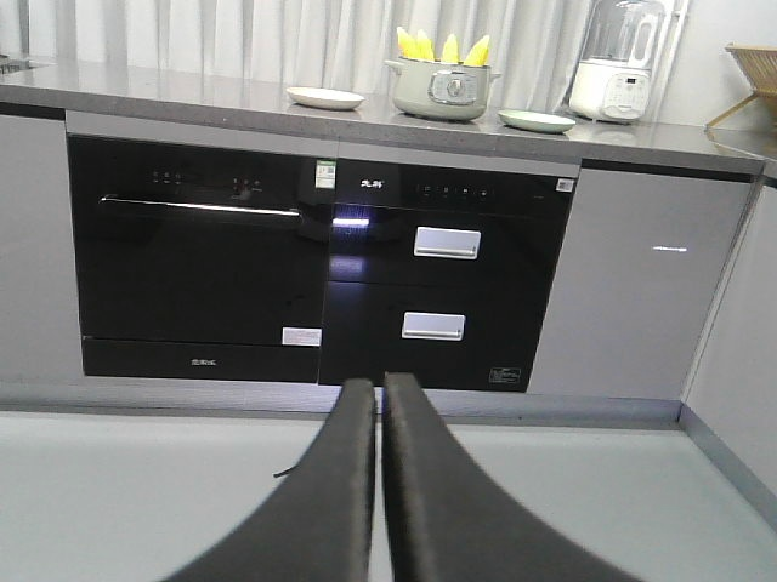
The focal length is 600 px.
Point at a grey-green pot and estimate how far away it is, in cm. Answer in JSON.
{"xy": [443, 89], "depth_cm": 144.2}
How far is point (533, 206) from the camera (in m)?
1.502
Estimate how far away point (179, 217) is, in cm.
139.7
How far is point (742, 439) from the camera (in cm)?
156.7
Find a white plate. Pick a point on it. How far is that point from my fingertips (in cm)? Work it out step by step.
Where the fingertips would meet: pixel (378, 416), depth ≈ 12.0 cm
White plate: pixel (325, 98), depth ≈ 144.7 cm
Forward = object depth − fingertip depth = 144.7 − 12.0 = 132.7 cm
Right of the fingertips ≈ -12.5 cm
Down from the fingertips ≈ -43.3 cm
Total distance = √(forward² + right² + down²) = √(132.7² + (-12.5)² + (-43.3)²) = 140.1 cm
